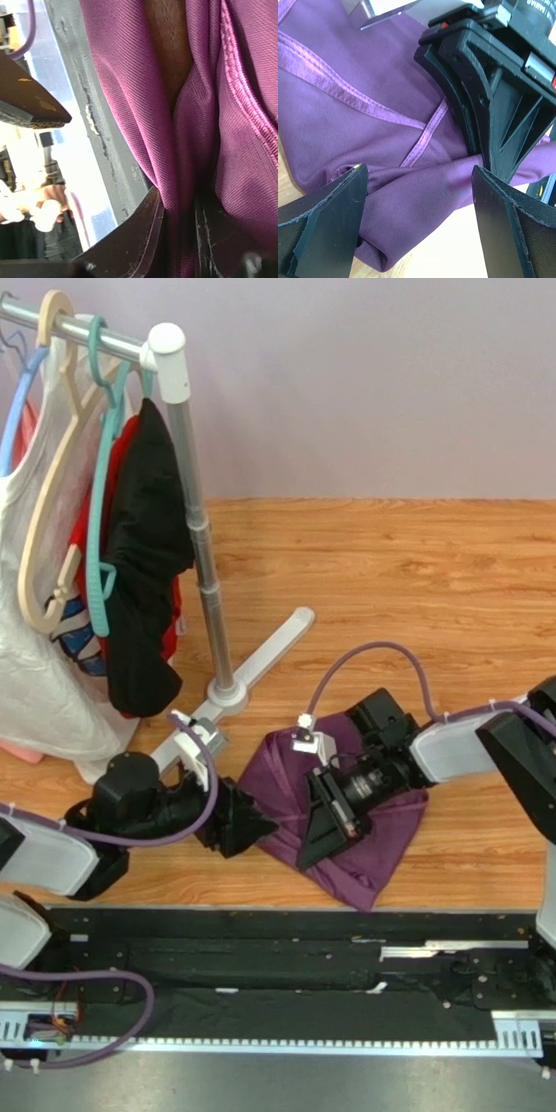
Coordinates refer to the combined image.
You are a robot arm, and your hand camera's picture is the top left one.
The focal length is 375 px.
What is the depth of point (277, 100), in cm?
9.4
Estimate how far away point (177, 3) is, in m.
0.104
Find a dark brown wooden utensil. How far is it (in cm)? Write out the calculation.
Position in the image: (162, 19)
Endpoints: (147, 27), (186, 23)
Span in the image = sqrt((186 - 147)**2 + (27 - 23)**2) = 39 px
Physical span ~ 1.1 cm
Distance = focal length * physical span / span in the image = 375 * 1.1 / 39 = 10.6 cm
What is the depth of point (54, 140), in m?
0.712
